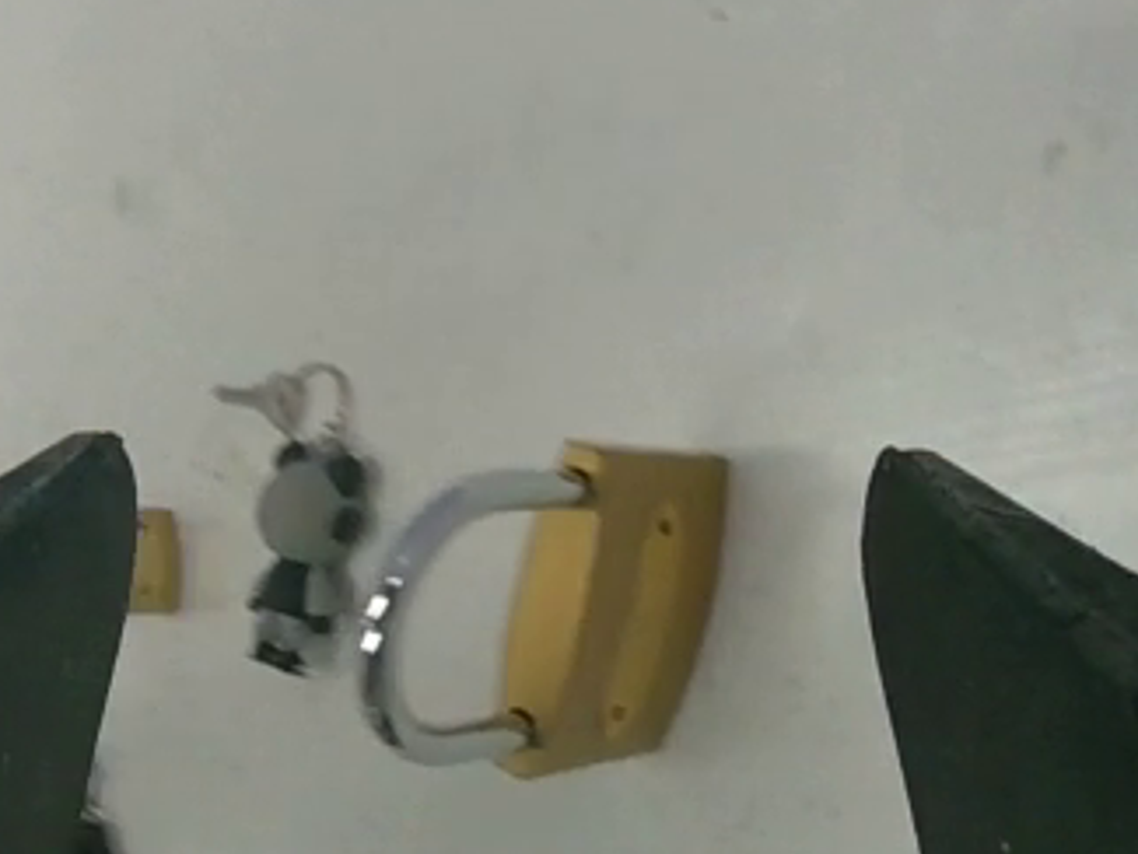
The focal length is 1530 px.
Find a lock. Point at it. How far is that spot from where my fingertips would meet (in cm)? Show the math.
Where the fingertips would meet: pixel (494, 471), depth ≈ 14.9 cm
Lock: pixel (625, 540), depth ≈ 30.3 cm
Ahead = object depth - fingertip depth = 30.3 - 14.9 = 15.4 cm
Right of the fingertips ≈ 2.3 cm
Down from the fingertips ≈ 3.3 cm
Total distance = √(ahead² + right² + down²) = √(15.4² + 2.3² + 3.3²) = 15.9 cm
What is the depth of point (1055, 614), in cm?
9.7
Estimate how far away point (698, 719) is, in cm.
33.0
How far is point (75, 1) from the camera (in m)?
0.499
